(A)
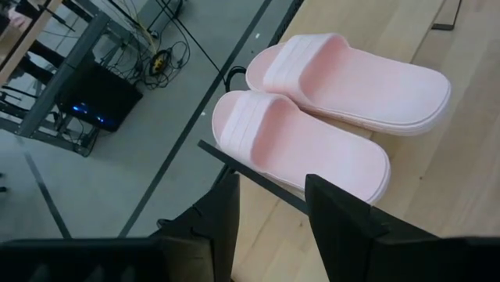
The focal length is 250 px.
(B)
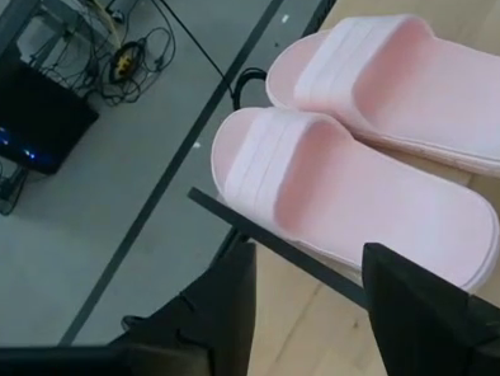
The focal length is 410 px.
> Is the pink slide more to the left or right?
Right
